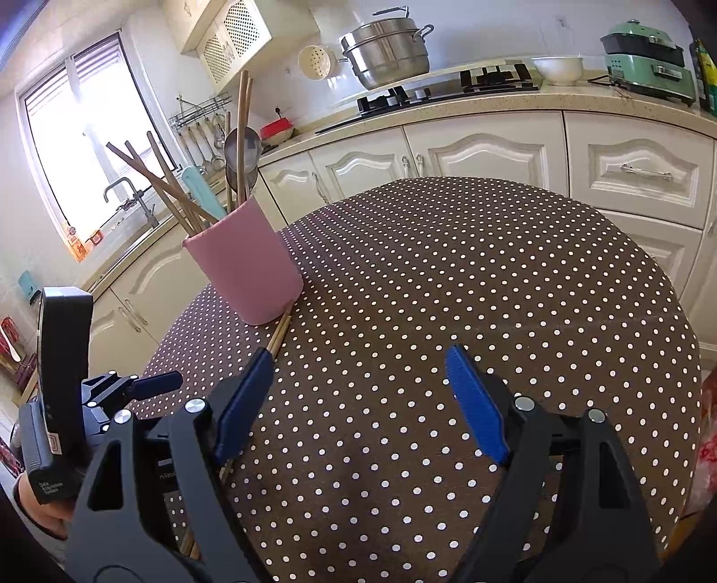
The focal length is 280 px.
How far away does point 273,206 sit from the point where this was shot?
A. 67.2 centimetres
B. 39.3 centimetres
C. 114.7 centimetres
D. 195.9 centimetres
C

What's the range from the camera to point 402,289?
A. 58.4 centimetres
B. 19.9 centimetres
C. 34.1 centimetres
B

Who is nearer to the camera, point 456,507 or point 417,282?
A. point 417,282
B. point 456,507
B

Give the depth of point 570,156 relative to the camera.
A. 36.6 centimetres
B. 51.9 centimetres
A

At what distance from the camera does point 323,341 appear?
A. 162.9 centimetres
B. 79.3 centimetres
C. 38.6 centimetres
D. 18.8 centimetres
D

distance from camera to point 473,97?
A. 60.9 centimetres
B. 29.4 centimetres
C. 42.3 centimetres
C

